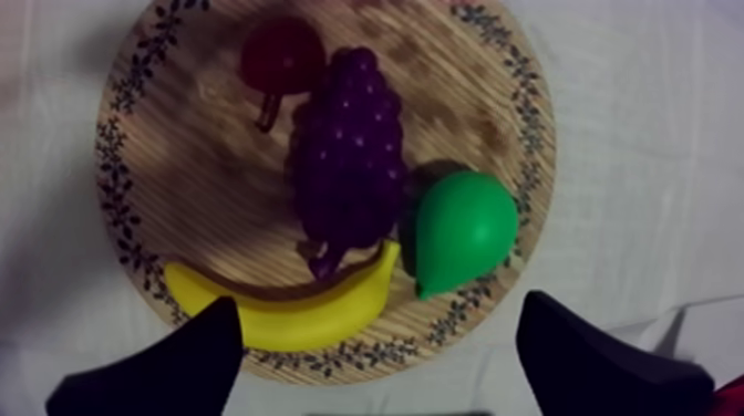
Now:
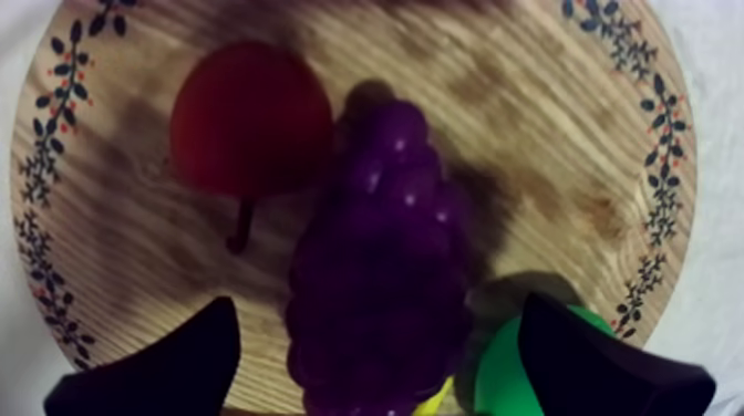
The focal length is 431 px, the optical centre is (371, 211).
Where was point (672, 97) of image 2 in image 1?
[525, 59]
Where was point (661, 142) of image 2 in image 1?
[521, 85]
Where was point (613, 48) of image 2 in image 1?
[482, 31]
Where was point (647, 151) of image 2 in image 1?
[511, 90]
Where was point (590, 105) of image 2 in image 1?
[471, 63]
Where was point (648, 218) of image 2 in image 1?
[520, 134]
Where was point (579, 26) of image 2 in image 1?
[461, 19]
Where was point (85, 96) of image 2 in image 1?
[175, 43]
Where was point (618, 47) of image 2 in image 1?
[485, 30]
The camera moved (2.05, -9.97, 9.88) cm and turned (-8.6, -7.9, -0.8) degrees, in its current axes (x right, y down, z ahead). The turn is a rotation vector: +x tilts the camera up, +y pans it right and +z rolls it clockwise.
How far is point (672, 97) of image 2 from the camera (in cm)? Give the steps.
Same point in image 1: (525, 59)
Lens distortion: too large to triangulate
Depth: about 14.6 cm
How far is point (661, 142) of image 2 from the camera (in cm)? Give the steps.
Same point in image 1: (521, 85)
Lens distortion: too large to triangulate
Depth: about 15.4 cm
